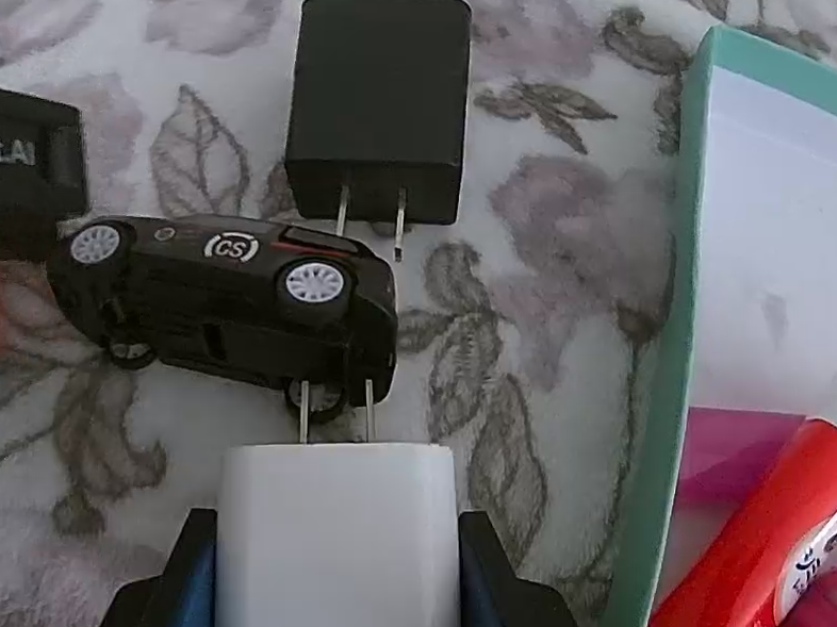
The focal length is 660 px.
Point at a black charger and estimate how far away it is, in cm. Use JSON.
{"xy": [375, 139], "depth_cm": 13.2}
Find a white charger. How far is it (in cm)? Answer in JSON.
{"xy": [340, 553], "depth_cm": 10.2}
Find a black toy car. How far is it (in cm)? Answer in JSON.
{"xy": [263, 302], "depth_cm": 11.6}
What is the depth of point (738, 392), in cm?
12.7
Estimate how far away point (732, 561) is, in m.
0.09
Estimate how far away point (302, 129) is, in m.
0.14
